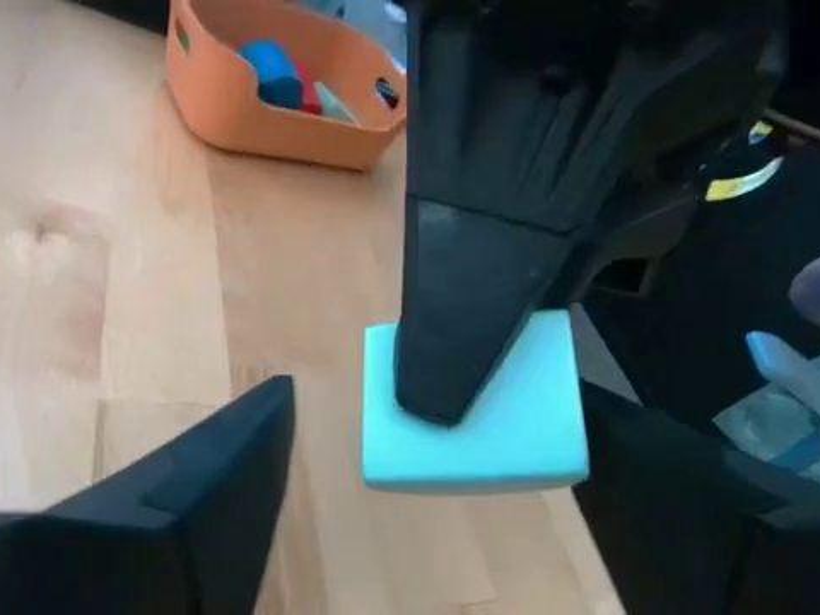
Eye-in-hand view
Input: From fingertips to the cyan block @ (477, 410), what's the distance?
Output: About 2.0 cm
